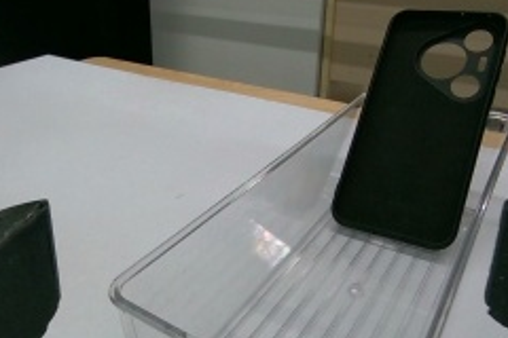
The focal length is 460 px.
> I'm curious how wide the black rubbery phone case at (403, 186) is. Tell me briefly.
7.6 centimetres
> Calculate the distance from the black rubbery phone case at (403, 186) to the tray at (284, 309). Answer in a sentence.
It's about 11.8 centimetres.
